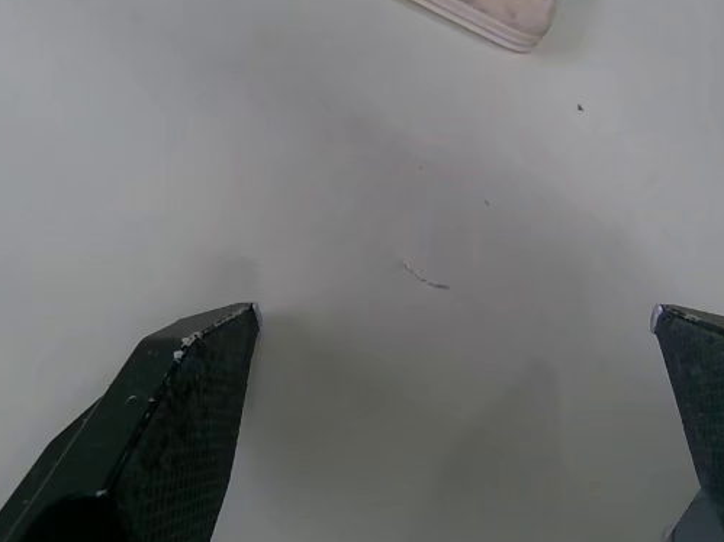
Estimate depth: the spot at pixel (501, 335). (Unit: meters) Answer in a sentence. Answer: The range from the camera to the spot at pixel (501, 335) is 0.114 m.
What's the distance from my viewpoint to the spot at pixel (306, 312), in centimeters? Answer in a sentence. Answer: The distance between the lens and the spot at pixel (306, 312) is 10.9 cm.
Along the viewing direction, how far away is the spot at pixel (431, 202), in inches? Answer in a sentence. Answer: Looking through the camera, the spot at pixel (431, 202) is about 4.7 in away.
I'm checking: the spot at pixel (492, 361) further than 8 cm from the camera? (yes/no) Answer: yes
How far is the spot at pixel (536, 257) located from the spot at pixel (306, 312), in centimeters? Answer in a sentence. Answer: The distance separating the spot at pixel (536, 257) and the spot at pixel (306, 312) is roughly 5.0 cm.
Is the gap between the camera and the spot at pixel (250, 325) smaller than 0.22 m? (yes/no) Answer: yes
